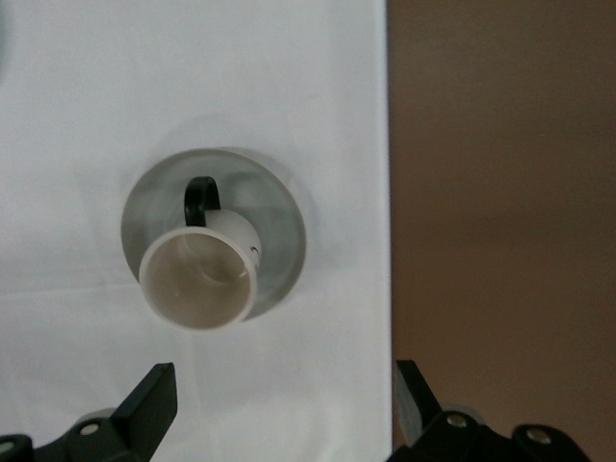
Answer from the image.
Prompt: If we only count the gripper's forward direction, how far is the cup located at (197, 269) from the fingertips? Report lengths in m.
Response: 0.213

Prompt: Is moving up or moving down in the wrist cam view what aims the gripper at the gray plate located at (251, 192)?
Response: up

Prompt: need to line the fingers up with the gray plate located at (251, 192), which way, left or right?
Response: left

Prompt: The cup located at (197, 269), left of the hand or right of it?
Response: left

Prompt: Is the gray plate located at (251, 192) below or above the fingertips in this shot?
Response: above

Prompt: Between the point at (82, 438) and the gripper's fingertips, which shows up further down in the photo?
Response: the point at (82, 438)

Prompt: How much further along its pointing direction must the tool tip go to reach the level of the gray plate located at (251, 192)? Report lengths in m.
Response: 0.206

